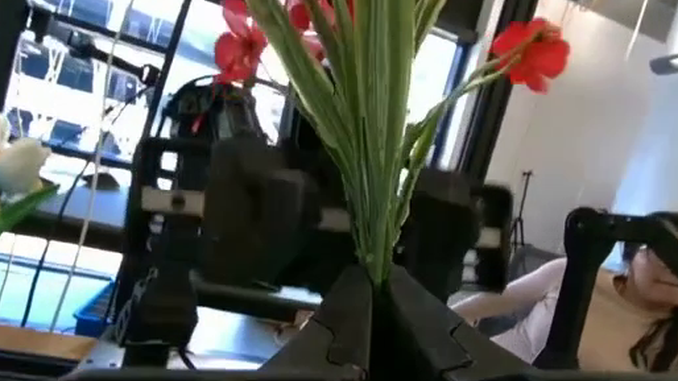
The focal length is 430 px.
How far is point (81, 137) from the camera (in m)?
2.863
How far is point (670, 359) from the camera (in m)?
0.867
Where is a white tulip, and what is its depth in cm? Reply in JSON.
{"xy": [16, 165], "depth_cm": 31.6}
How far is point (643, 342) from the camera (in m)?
0.893
